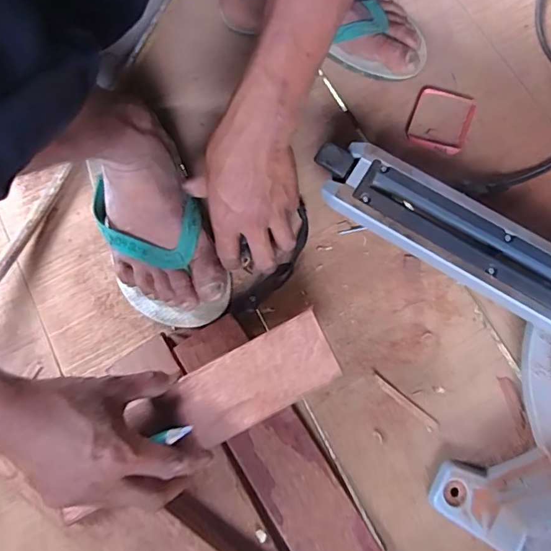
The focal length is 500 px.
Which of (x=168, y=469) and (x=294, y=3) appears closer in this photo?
(x=294, y=3)

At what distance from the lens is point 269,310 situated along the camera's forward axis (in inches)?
20.54

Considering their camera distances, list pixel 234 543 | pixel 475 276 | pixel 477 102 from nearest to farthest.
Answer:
pixel 475 276 → pixel 234 543 → pixel 477 102

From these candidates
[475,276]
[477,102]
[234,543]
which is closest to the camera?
[475,276]

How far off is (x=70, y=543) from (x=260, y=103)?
16.72 inches

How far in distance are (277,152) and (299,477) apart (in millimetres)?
294

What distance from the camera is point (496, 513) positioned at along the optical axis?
0.441 m

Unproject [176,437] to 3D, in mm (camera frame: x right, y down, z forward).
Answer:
(-74, 125, 434)

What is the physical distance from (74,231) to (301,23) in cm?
34.1

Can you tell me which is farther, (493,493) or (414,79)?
(414,79)

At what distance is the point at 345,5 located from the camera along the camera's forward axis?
0.363 m

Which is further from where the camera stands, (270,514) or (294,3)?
(270,514)

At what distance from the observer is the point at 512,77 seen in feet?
1.729

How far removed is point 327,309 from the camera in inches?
20.28

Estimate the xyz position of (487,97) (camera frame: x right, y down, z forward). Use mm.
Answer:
(246, -207, 525)

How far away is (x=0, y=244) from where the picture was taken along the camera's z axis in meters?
0.566

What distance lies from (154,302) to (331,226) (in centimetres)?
19.4

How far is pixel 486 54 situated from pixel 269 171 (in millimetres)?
330

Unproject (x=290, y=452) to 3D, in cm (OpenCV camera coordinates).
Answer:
(1.9, 15.8, 48.6)

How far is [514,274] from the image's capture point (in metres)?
0.426

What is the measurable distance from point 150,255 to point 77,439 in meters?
0.172

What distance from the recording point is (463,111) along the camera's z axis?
527 millimetres

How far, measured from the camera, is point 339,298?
1.687ft
